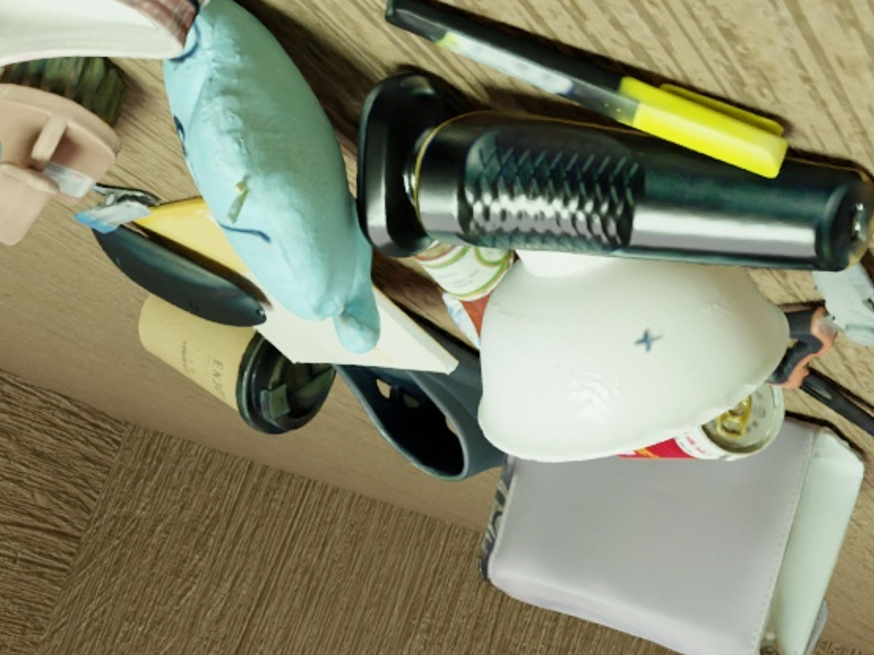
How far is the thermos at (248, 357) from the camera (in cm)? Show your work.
Edges: (138, 321), (320, 410)
Physical size across the line of sight ≈ 14.1 cm
Size in pixels = sqrt((320 - 138)^2 + (410 - 321)^2) = 203 px
Focal length ≈ 1450 px
Distance from the camera = focal length * physical size / size in pixels = 1450 * 14.1 / 203 = 100.7 cm
